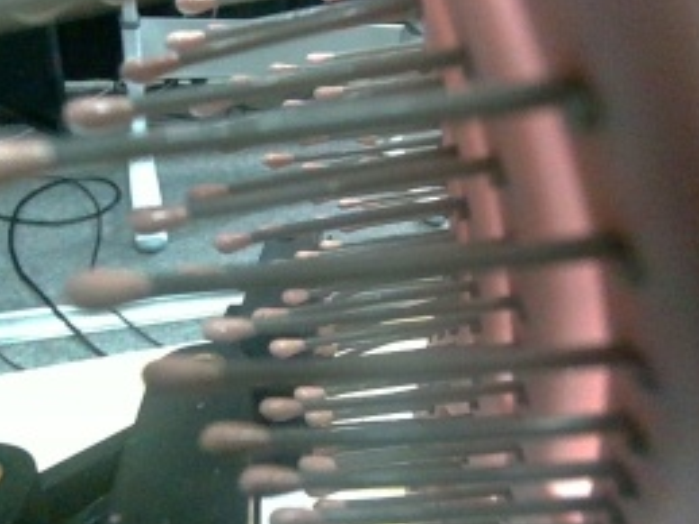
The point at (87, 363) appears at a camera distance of 0.36 metres.
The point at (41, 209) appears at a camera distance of 1.39 metres.
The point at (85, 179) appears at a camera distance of 1.49 metres.
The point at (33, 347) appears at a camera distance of 1.08 metres.
